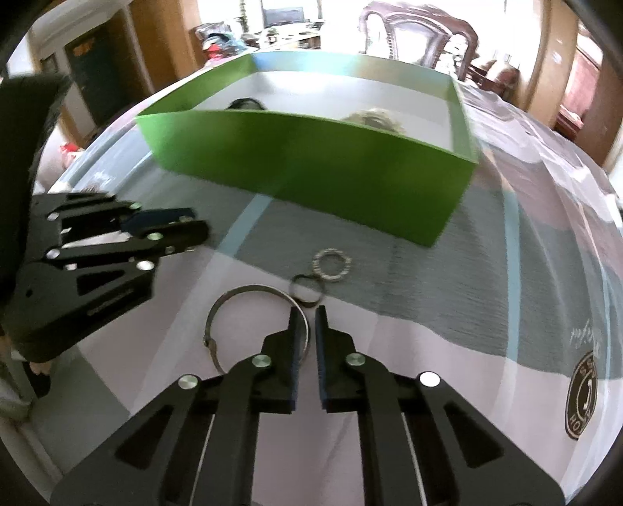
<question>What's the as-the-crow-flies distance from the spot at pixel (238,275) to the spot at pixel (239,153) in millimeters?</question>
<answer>84mm.</answer>
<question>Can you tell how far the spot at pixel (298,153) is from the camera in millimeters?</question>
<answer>133mm.</answer>
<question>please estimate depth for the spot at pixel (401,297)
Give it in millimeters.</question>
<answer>133mm.</answer>
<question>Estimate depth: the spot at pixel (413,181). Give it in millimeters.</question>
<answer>113mm.</answer>
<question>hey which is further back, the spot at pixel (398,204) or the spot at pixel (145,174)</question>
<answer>The spot at pixel (145,174).</answer>
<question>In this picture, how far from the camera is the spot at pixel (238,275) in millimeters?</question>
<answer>148mm.</answer>
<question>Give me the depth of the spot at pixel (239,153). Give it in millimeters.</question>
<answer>152mm.</answer>
